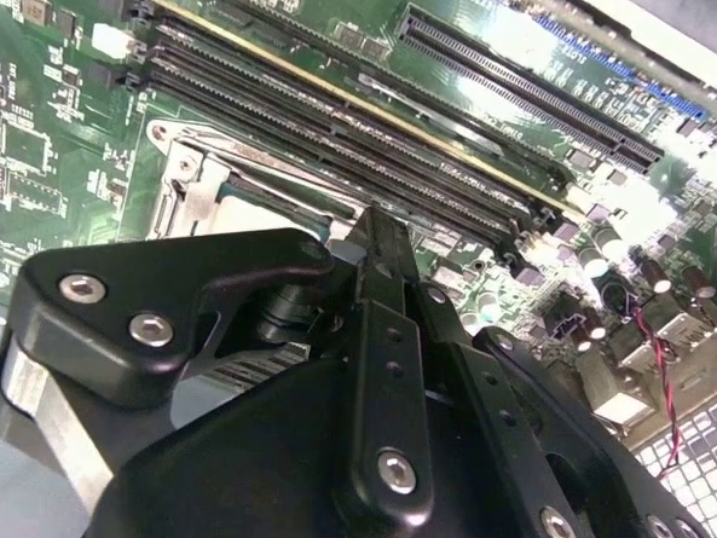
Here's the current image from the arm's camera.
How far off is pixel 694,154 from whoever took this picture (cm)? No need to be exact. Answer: ~16 cm
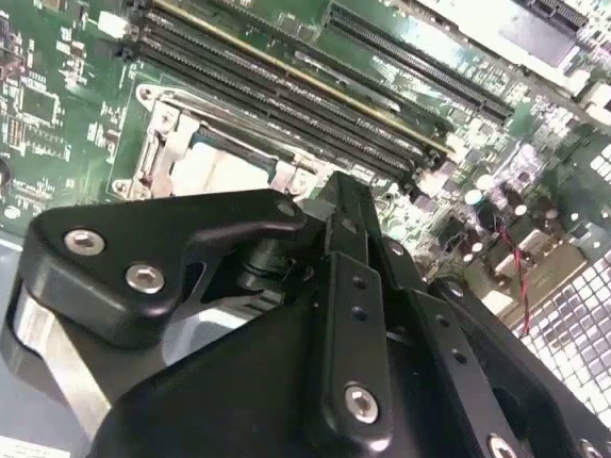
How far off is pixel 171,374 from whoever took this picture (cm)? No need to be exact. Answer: ~6 cm
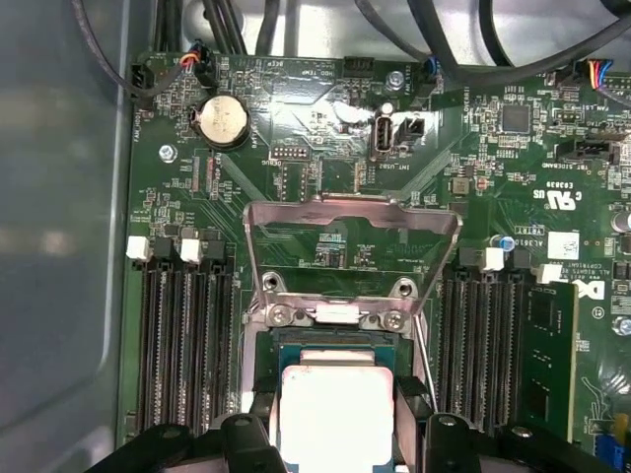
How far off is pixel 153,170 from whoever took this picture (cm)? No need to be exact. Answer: ~17 cm
